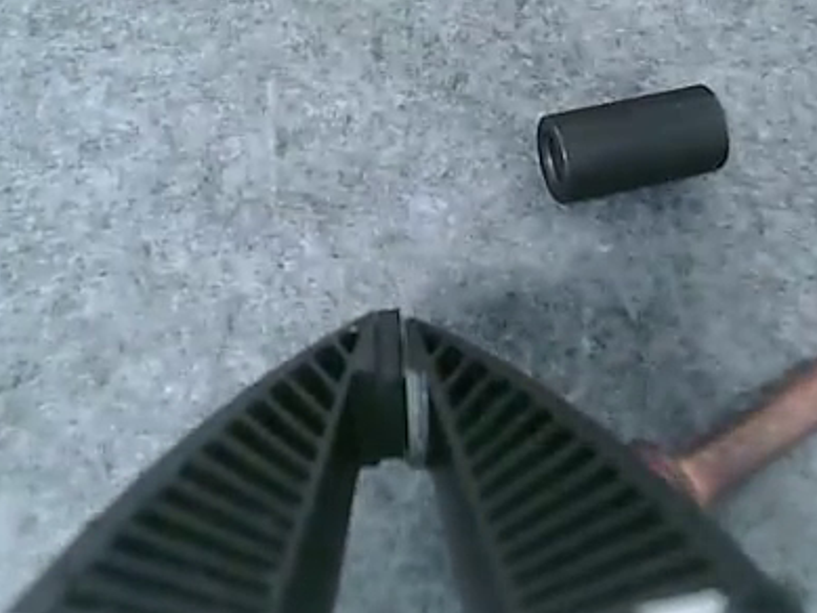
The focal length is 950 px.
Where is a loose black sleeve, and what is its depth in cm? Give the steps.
Position in the image: (633, 141)
Endpoints: (541, 163), (727, 126)
Size in pixels = sqrt((727 - 541)^2 + (163 - 126)^2) = 190 px
True size: about 3.7 cm
Depth = focal length * true size / size in pixels = 950 * 3.7 / 190 = 18.5 cm
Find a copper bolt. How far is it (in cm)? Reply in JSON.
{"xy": [811, 397], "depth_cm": 16.7}
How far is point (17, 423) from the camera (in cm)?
16.9
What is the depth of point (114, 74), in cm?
20.2
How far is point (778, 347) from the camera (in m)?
0.18
